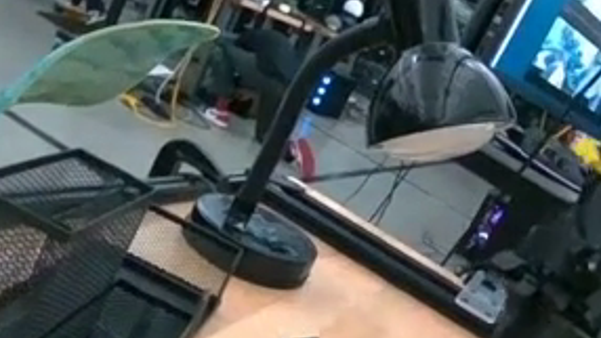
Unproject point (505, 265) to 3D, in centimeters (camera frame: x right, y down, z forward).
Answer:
(18.6, 8.7, 59.3)

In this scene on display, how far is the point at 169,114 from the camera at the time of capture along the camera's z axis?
4278mm

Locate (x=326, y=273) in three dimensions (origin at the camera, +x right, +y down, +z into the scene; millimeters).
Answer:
(29, 109, 702)

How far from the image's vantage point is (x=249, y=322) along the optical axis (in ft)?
1.740

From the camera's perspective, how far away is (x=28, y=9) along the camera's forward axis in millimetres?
5117

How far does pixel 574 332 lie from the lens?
511 millimetres

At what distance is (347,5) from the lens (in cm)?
495.8

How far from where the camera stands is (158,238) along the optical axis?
596 millimetres

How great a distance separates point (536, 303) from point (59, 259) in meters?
0.388

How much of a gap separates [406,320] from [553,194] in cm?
60.8

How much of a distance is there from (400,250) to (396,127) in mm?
313

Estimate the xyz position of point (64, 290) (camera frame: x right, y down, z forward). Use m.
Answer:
(-0.115, 0.061, 0.347)

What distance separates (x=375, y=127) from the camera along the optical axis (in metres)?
0.566

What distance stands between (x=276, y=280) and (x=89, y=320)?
235 mm

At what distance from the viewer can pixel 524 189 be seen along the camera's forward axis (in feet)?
3.948

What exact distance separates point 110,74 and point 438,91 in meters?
0.424

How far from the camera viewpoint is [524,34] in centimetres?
131.5
